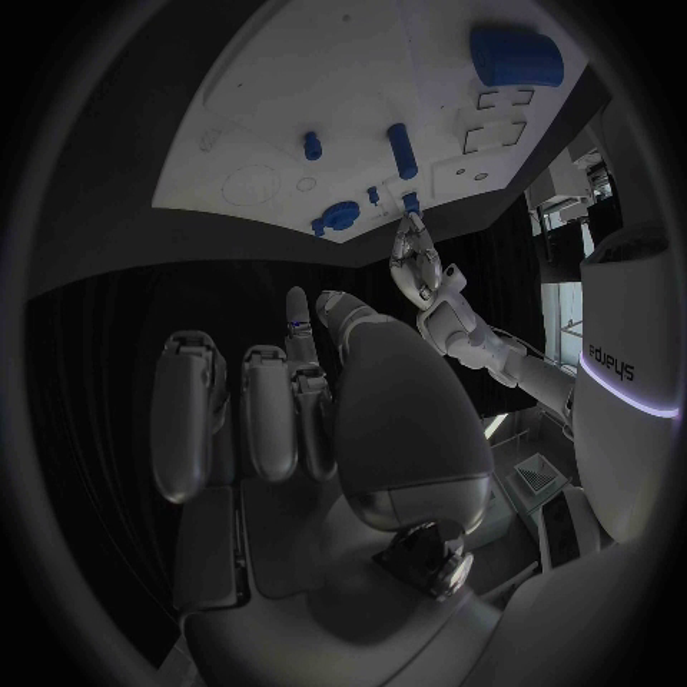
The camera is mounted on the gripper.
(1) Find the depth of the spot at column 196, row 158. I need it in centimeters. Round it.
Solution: 10 centimeters.
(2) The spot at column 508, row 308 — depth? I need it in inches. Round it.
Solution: 43 inches.
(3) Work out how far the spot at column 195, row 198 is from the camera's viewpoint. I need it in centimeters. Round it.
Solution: 14 centimeters.
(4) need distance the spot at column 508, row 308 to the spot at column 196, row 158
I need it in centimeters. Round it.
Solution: 171 centimeters.
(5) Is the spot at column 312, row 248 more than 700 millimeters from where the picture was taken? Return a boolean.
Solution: False
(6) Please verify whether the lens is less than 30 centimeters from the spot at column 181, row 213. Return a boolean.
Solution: True
